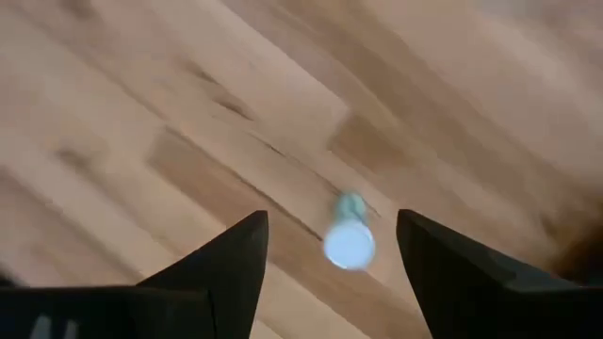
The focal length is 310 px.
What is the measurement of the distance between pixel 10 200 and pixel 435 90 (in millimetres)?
381

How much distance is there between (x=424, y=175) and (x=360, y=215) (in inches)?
2.07

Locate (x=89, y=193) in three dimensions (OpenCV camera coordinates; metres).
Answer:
(-0.192, 0.022, 0.265)

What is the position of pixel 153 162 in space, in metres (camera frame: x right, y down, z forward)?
(-0.126, -0.005, 0.247)

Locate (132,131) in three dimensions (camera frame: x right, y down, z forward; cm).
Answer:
(-14.2, -3.0, 24.4)

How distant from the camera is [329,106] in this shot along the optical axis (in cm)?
21.3

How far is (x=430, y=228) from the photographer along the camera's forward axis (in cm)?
8.6

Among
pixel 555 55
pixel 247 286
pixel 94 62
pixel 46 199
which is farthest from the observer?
pixel 46 199

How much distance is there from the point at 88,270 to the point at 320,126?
0.860 ft

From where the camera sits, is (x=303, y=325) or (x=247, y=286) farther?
(x=303, y=325)

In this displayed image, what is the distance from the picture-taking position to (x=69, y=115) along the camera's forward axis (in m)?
0.251

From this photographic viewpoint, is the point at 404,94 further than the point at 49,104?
No

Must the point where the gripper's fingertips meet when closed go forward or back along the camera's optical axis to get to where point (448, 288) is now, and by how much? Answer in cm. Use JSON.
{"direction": "back", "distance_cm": 3.6}

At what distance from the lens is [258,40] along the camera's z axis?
0.692 feet

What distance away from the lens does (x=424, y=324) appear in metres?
0.238

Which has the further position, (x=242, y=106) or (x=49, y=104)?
(x=49, y=104)

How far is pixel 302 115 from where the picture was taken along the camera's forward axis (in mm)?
218

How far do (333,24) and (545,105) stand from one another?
0.473 feet

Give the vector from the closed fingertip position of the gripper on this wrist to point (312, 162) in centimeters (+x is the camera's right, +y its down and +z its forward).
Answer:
(-0.7, -2.3, 11.5)

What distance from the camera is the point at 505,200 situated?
207mm

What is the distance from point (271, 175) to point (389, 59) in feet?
0.382

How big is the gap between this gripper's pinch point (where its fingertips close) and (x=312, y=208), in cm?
12.4

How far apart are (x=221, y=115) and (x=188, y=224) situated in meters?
0.098

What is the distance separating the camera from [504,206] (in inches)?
8.18

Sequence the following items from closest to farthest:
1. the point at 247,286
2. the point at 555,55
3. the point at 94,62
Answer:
1. the point at 247,286
2. the point at 555,55
3. the point at 94,62

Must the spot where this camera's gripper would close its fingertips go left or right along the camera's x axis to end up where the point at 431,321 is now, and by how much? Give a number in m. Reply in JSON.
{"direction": "right", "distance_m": 0.023}

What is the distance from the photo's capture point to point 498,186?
0.205m
